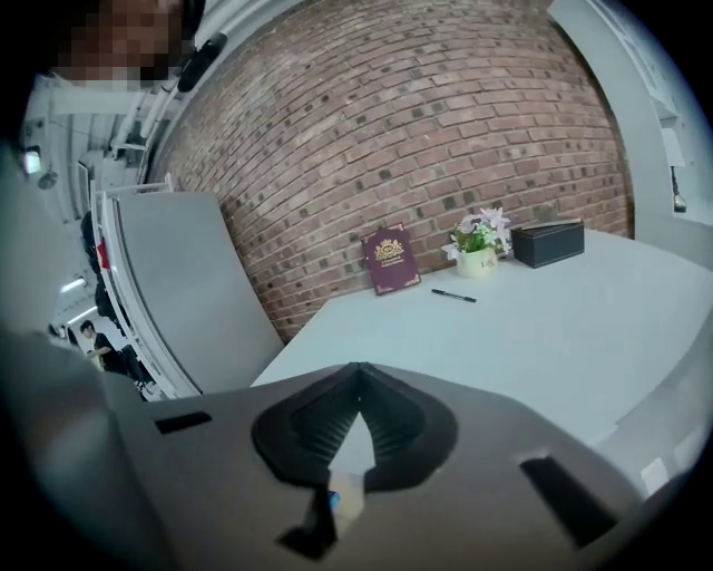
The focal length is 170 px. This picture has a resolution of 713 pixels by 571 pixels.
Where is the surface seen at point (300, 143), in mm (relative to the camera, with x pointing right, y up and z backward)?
(-251, 557, -561)

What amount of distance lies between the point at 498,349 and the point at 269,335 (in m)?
0.95

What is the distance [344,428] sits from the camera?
0.277ft

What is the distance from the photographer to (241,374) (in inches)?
23.35

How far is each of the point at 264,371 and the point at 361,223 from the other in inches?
22.99

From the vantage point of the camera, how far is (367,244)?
58.8 centimetres

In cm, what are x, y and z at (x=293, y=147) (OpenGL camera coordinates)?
(-28.3, 54.8, -57.3)

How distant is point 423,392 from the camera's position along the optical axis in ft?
0.22

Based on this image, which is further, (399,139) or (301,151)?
(301,151)

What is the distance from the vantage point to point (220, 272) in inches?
25.00

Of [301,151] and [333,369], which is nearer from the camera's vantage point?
[333,369]

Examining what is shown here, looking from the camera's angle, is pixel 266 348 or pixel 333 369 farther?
pixel 266 348

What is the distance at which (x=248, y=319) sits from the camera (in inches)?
28.42

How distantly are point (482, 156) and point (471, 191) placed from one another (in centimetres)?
13.9

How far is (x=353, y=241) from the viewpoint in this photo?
660 mm

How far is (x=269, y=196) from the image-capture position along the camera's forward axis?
2.209 feet

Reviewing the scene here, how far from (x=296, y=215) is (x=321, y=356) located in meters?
0.58

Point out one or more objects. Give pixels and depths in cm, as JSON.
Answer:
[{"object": "small flower pot", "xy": [476, 251], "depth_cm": 41.7}, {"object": "dark red book", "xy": [390, 258], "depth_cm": 56.0}]
